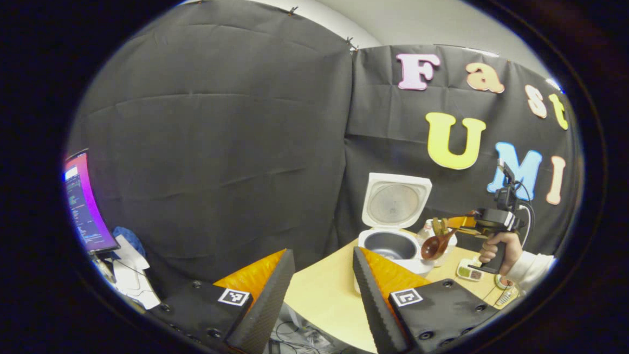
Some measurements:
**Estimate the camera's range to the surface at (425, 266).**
Around 40.5 centimeters.

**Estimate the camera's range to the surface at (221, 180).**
Around 68.5 centimeters.

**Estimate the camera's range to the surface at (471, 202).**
Around 69.0 centimeters.

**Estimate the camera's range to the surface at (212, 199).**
Around 66.5 centimeters.

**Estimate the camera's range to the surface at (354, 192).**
Around 125.5 centimeters.

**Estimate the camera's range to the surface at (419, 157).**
Around 92.0 centimeters.

